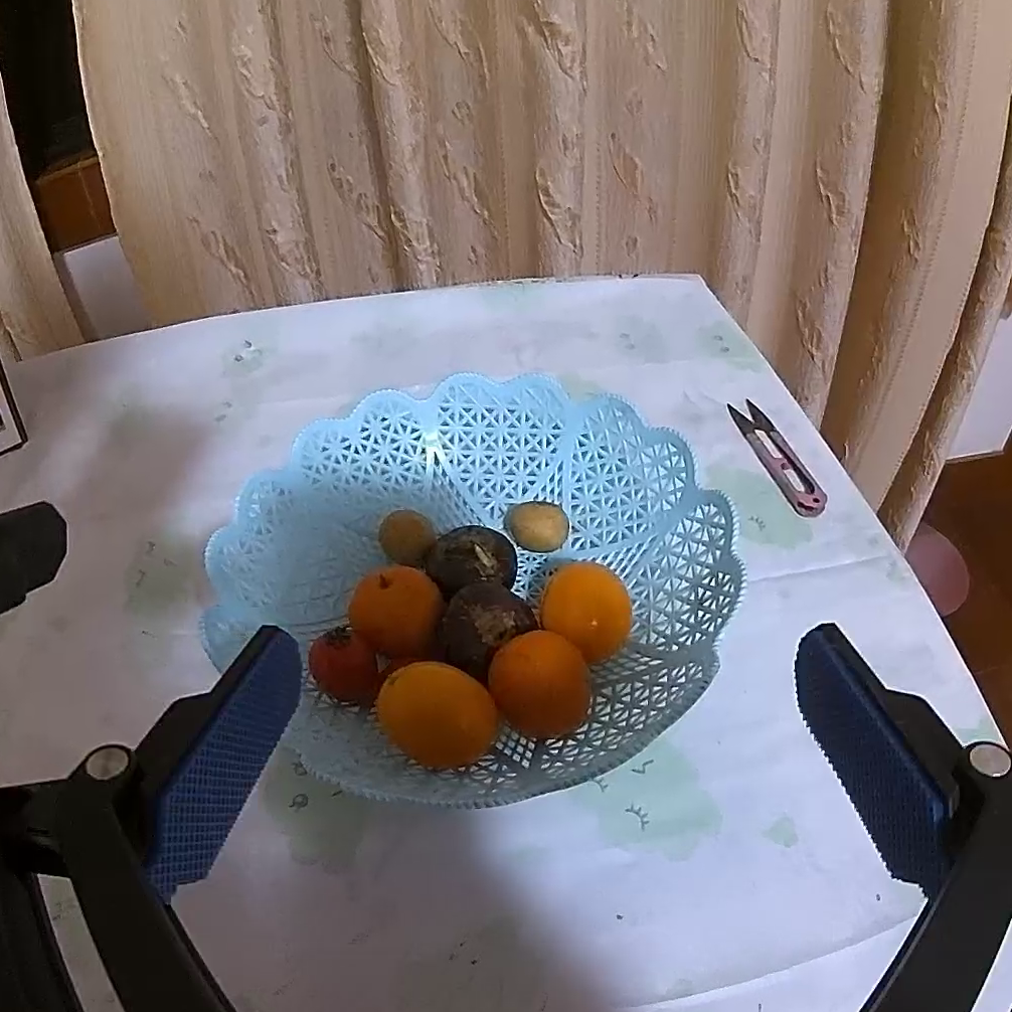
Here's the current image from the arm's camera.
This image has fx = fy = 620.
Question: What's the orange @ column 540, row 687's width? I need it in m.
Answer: 0.034 metres.

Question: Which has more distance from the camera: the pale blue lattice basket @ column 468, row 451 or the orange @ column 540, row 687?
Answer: The pale blue lattice basket.

